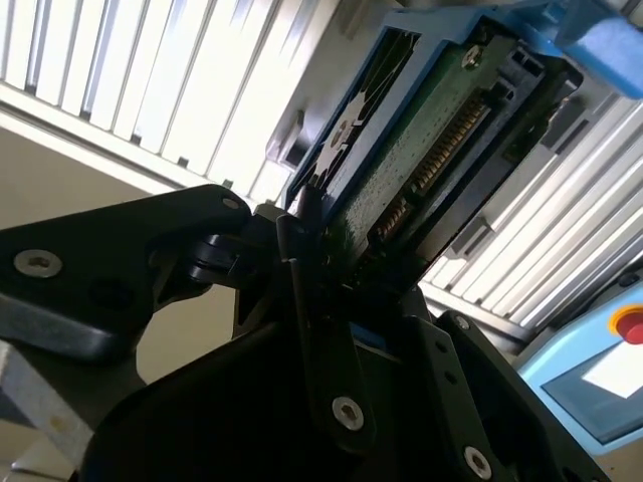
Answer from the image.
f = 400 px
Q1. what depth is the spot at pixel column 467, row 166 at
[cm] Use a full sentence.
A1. Relative to the camera, the spot at pixel column 467, row 166 sits at a depth of 9.6 cm.

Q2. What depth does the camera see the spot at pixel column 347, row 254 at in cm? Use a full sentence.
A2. The spot at pixel column 347, row 254 appears at a camera distance of 11.5 cm.

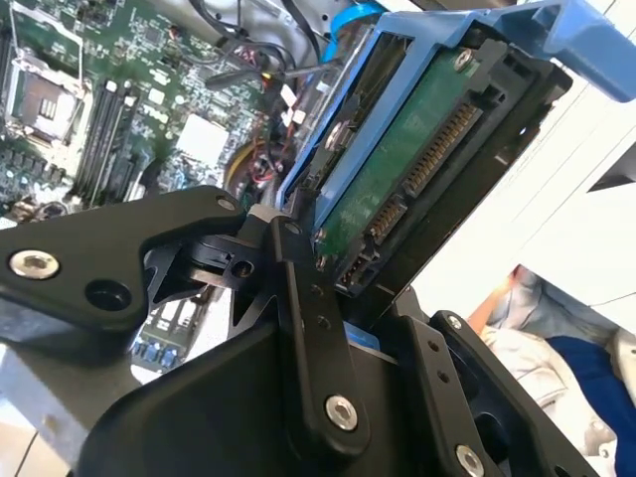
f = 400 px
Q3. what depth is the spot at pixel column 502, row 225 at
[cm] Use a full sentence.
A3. Relative to the camera, the spot at pixel column 502, row 225 sits at a depth of 54.8 cm.

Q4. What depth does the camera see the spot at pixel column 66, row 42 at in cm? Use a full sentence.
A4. The spot at pixel column 66, row 42 appears at a camera distance of 39.4 cm.

